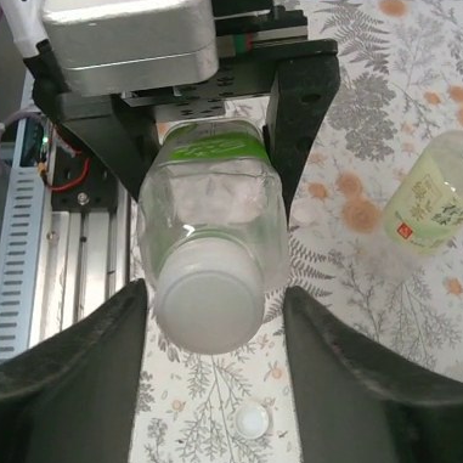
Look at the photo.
<question>In the camera view, does sliding the whitish bottle cap located at (208, 304) away from the yellowish bottle located at (440, 196) mean moving it right or left?</question>
<answer>left</answer>
<question>Moving your eyes upward from the bottom of the picture, which do you hit first: the yellowish bottle located at (440, 196) or the loose cap located at (250, 421)?</question>
<answer>the loose cap</answer>
<question>Suppose the planner mirrors the frame horizontally. Which side, left or right, holds the yellowish bottle located at (440, 196)?</question>
<answer>left</answer>
<question>Imagine walking toward the camera from a point far beyond both objects along its line of sight. Which would you reach first, the yellowish bottle located at (440, 196) or the whitish bottle cap located at (208, 304)?</question>
<answer>the yellowish bottle</answer>
<question>Considering only the loose cap located at (250, 421) and the whitish bottle cap located at (208, 304), is the loose cap located at (250, 421) in the foreground or the background?</question>
<answer>the background</answer>
